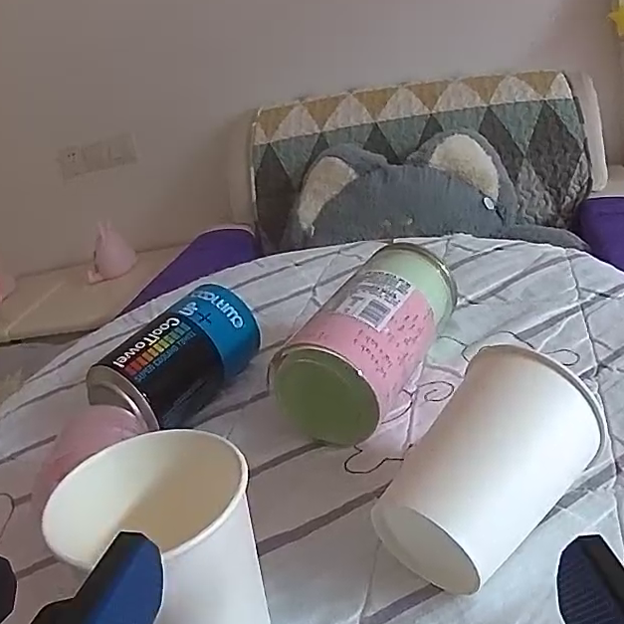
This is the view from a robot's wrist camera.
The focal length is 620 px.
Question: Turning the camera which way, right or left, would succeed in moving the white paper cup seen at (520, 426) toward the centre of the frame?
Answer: right

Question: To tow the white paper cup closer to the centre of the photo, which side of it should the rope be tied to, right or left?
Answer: left

